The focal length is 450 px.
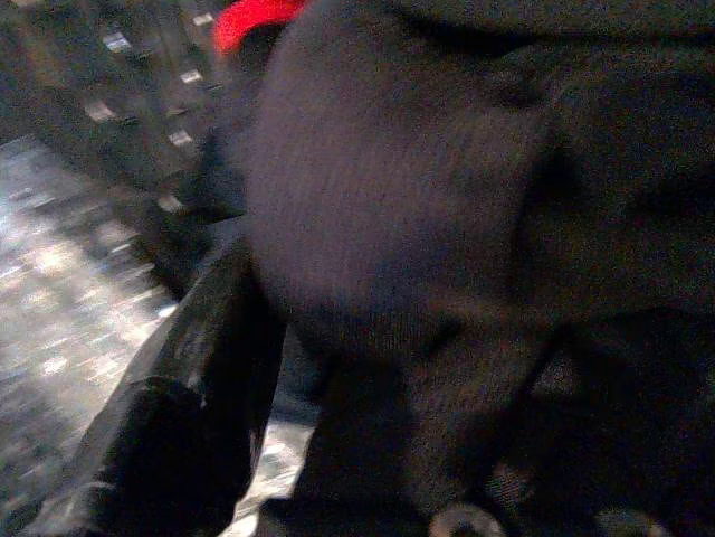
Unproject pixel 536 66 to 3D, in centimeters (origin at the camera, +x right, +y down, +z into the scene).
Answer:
(2.5, -2.7, 6.2)

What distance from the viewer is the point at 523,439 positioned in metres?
0.07

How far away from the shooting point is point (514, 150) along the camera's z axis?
0.182ft

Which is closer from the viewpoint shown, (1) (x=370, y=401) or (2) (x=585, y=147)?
(2) (x=585, y=147)

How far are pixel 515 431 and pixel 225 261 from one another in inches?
2.20

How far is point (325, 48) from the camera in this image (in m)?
0.06

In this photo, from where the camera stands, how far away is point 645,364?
0.254 ft

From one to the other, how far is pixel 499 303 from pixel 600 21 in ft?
0.13

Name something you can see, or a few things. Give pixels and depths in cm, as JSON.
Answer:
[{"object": "dark garment", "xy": [425, 223], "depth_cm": 5.8}]

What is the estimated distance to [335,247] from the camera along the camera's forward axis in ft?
0.21

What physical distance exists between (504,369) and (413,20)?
56mm

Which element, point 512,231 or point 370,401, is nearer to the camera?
point 512,231

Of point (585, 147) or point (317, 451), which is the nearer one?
point (585, 147)

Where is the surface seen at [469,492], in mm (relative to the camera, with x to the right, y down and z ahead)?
(18, 37, 72)

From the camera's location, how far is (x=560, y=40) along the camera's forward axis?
0.06 m

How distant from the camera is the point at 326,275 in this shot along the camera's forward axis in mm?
65

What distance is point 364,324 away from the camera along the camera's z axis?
68 millimetres
